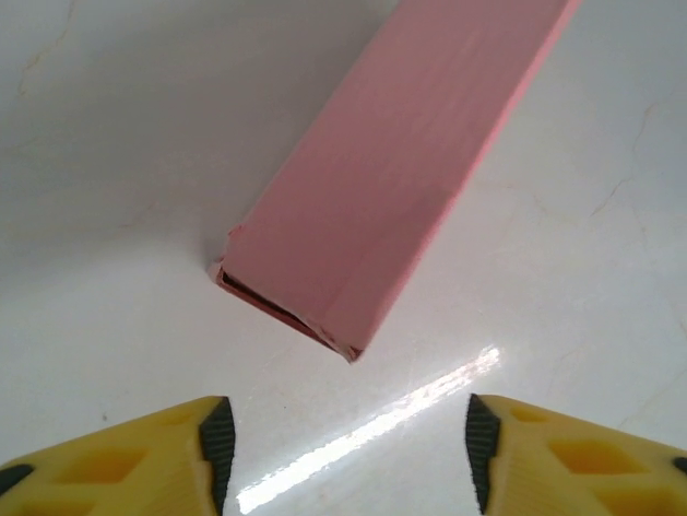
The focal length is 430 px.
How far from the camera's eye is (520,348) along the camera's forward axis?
246 mm

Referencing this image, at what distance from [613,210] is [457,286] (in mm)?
122

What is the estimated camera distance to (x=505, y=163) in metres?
0.243

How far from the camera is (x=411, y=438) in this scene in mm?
224

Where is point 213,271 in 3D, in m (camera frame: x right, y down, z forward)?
(-0.059, 0.006, 0.194)

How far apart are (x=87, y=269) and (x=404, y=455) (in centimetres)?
17.6

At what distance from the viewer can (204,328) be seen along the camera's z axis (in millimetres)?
193

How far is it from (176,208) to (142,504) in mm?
152

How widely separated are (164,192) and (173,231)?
0.017 m

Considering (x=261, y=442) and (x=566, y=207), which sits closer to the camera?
(x=261, y=442)

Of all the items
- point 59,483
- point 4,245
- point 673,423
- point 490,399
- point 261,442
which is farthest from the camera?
point 673,423

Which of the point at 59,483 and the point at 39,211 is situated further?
the point at 39,211

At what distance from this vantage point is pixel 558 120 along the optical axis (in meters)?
0.255

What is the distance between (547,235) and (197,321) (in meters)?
0.200

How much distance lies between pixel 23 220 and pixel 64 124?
0.140 ft

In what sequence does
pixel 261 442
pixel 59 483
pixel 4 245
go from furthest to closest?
pixel 261 442 > pixel 4 245 > pixel 59 483

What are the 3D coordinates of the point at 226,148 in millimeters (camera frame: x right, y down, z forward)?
(-53, -50, 196)

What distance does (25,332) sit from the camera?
17.2 centimetres

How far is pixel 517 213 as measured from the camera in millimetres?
245

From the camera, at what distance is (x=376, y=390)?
218mm

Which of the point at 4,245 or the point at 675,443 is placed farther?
the point at 675,443

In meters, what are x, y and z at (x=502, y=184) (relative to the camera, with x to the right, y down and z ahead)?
(0.090, -0.042, 0.243)

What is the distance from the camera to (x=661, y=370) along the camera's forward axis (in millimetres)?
280
